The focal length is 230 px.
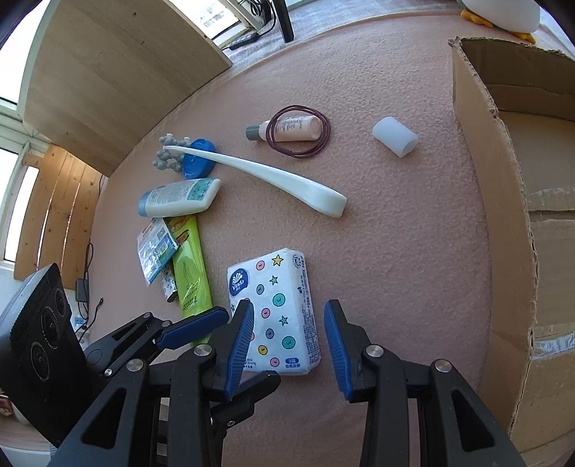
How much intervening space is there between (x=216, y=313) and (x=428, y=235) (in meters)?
0.155

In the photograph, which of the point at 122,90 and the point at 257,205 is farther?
the point at 122,90

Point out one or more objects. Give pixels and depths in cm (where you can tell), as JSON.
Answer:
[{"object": "open cardboard box", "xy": [513, 211]}, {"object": "white Vinda tissue pack", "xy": [276, 304], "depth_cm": 13.3}]

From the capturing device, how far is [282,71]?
0.230 metres

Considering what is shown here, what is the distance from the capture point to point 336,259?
0.147 metres

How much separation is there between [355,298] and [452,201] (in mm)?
86

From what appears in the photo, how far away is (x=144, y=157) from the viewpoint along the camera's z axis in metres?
0.397

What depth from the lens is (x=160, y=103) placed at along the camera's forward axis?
1.197ft

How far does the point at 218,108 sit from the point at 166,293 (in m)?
0.246

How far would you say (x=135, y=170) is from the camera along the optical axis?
16.09 inches

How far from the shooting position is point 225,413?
0.293ft

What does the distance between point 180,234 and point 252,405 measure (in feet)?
0.602

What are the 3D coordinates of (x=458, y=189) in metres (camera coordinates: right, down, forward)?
(0.105, -0.029, 0.115)

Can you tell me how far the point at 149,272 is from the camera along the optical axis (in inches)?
8.62

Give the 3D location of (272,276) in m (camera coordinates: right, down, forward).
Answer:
(-0.009, 0.026, 0.139)

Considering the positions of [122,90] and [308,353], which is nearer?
[308,353]

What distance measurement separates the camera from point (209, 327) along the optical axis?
161mm

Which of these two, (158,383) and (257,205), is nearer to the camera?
(158,383)
